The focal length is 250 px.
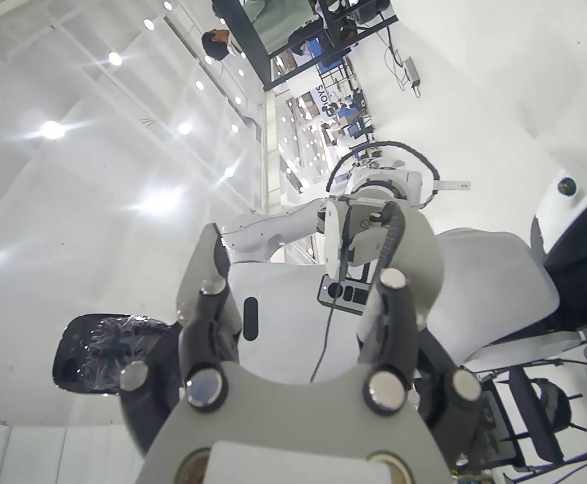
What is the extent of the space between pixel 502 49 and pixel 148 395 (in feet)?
1.12

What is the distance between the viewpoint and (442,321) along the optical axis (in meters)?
0.36

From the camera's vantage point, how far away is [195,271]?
0.10 metres

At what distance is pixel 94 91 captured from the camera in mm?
3164

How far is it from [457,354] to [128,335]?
586mm

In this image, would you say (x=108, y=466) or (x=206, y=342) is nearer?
(x=206, y=342)

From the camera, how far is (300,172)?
603.5 cm

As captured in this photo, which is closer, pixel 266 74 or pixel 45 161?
pixel 266 74

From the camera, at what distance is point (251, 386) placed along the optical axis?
62 mm

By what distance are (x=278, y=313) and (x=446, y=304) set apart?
25.4 centimetres

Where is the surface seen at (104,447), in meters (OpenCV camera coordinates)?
(-2.538, 2.779, 3.195)

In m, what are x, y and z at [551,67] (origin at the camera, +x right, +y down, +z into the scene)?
(0.188, -0.126, 0.155)

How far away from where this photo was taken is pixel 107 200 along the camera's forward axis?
329.2cm

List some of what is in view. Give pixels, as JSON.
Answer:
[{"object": "tie", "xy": [329, 322]}]

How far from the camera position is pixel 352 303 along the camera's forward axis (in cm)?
27.8

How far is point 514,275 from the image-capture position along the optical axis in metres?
0.35

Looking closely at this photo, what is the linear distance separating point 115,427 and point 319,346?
4.51 metres

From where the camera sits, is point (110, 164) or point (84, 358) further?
point (110, 164)
